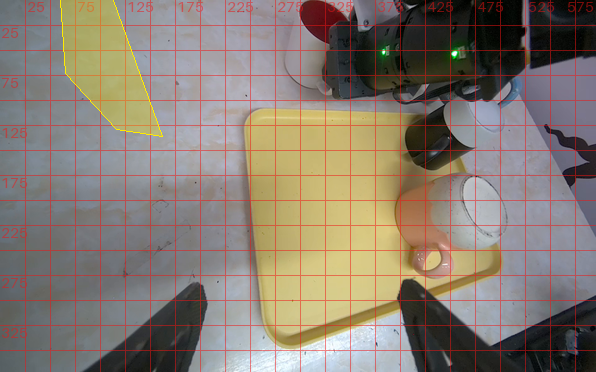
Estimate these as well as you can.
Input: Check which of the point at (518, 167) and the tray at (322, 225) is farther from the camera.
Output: point at (518, 167)
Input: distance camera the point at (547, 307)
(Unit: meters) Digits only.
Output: 0.345
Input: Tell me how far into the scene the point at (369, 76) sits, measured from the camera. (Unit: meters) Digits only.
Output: 0.212
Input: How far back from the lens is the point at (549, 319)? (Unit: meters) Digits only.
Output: 0.336
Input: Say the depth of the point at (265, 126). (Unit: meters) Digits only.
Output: 0.295
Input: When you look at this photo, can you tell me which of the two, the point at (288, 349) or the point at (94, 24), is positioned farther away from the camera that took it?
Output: point at (94, 24)
